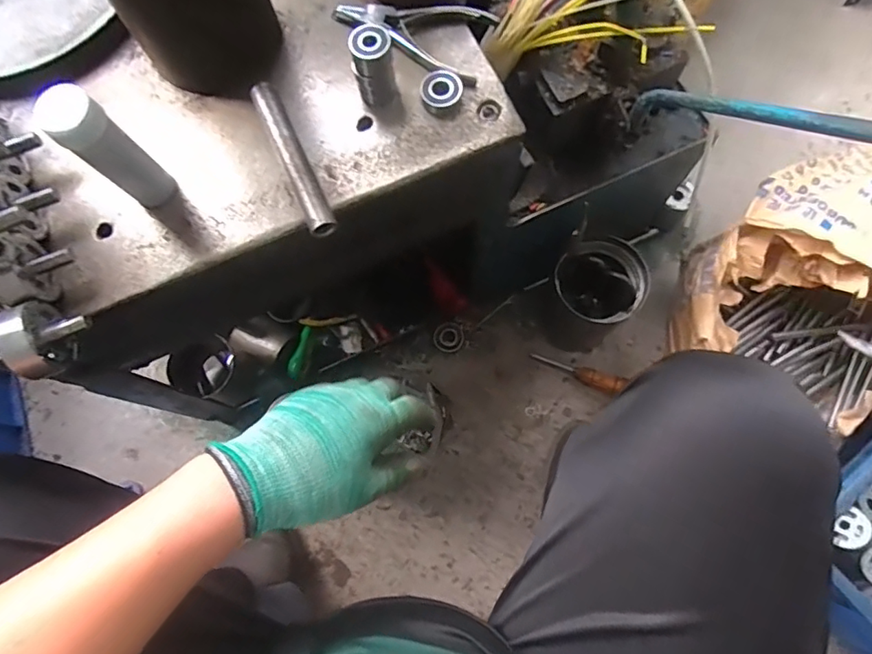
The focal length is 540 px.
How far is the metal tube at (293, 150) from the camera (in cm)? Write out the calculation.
Endpoints: (259, 82), (327, 235)
Physical size ≈ 13.4 cm
Apparent size = √((327 − 259)² + (235 − 82)²) = 167 px
Depth = focal length × physical size / apparent size = 540 × 13.4 / 167 = 43.3 cm
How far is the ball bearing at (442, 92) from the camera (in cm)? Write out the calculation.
Endpoints: (439, 70), (439, 114)
Physical size ≈ 3.7 cm
Apparent size = 114 − 70 = 44 px
Depth = focal length × physical size / apparent size = 540 × 3.7 / 44 = 45.4 cm
